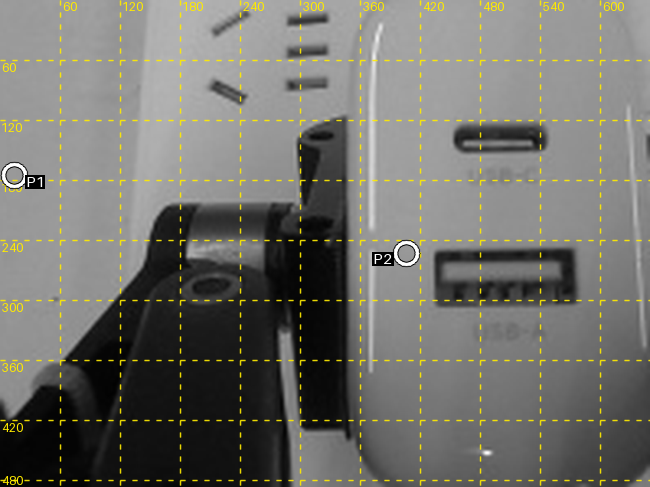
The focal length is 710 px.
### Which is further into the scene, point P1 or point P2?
point P1

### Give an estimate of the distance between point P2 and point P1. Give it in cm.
11.9 centimetres

